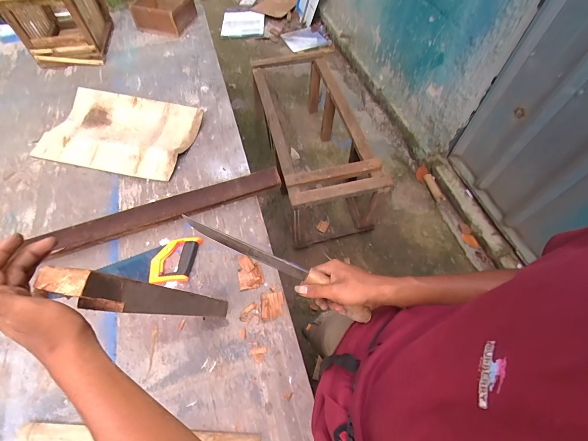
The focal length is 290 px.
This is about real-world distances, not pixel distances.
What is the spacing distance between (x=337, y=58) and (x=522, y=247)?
1.946 metres

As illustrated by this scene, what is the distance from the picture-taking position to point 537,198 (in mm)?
1378

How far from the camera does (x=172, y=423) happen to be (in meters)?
0.293

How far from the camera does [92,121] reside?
3.459 ft

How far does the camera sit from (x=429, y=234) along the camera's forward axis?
1.659 metres

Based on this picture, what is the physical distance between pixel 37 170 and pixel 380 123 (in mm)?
1889

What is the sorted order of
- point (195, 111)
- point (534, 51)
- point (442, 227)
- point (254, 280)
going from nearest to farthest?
point (254, 280) → point (195, 111) → point (534, 51) → point (442, 227)

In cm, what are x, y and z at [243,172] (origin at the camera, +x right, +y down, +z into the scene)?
(-16.4, -15.6, 94.6)

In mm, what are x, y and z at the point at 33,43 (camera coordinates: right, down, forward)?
(-1020, -696, 1150)

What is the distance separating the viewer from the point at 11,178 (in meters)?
0.933

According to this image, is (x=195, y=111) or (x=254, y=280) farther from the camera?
(x=195, y=111)

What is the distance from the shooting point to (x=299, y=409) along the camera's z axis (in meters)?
0.620

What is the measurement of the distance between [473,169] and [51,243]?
1888mm

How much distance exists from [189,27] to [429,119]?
4.773 feet

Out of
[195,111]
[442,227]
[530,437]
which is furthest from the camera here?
[442,227]

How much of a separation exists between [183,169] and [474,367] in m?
0.917

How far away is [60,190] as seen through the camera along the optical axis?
909mm

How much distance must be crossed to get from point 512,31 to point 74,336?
175.9 centimetres

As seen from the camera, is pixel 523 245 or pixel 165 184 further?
pixel 523 245

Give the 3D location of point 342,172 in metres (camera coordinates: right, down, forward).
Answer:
(0.219, -0.217, 1.320)

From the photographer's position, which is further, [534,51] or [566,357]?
[534,51]

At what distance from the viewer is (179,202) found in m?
0.823

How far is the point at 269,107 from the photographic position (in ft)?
5.080
